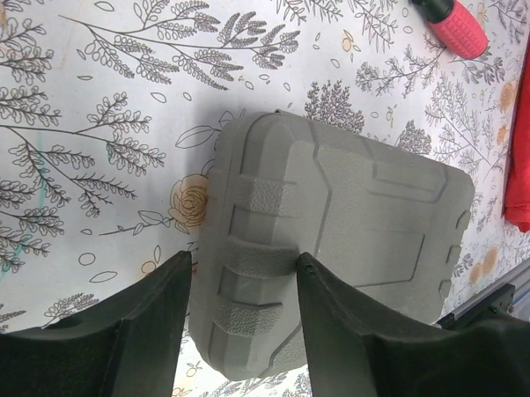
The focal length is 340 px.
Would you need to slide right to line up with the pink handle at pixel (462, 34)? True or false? true
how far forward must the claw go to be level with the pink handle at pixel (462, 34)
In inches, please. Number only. 6.7
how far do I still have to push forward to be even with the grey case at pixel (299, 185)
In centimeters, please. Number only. 1.6
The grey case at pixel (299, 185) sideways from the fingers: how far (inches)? right by 0.9
